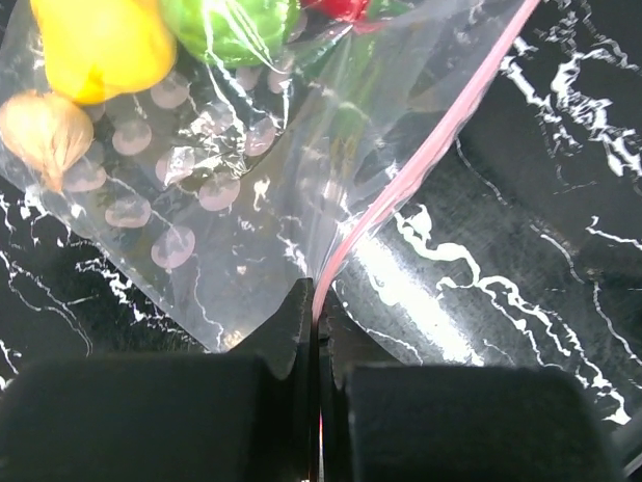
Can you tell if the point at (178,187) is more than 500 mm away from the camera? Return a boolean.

False

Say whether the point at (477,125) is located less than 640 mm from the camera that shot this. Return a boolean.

True

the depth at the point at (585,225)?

I'd estimate 273 mm.

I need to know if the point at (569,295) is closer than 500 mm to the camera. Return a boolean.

True

